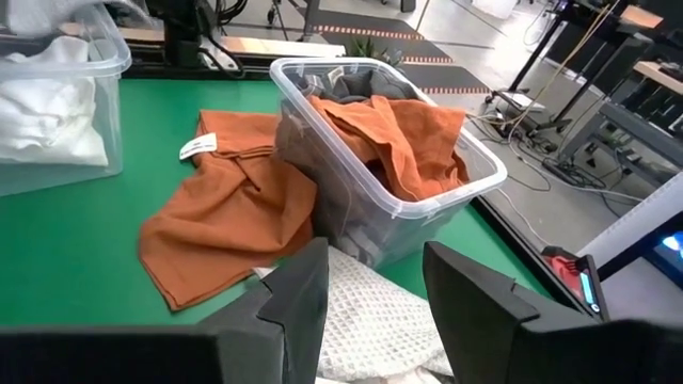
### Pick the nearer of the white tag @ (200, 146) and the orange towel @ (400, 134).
the orange towel

